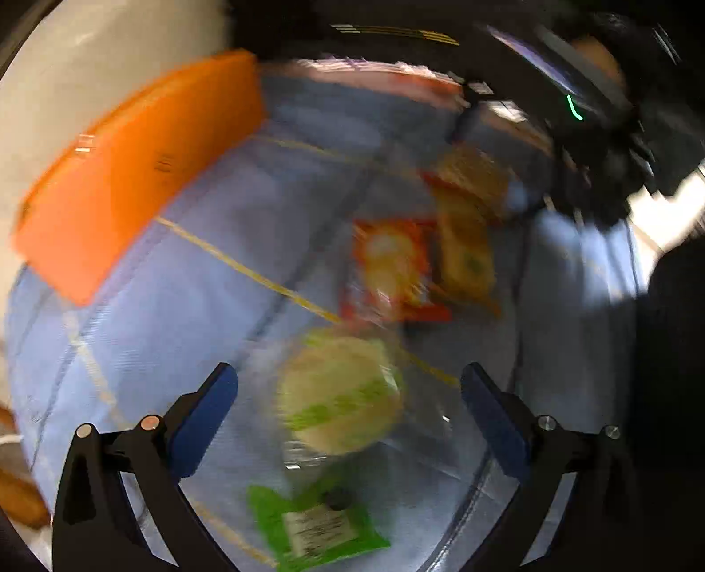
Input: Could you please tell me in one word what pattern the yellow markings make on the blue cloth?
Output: Lines
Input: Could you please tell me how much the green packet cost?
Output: I can't tell its price from the photo.
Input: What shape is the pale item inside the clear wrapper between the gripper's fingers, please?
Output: It is round, like a flat disc.
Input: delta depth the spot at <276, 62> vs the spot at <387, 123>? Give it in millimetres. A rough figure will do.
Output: 133 millimeters.
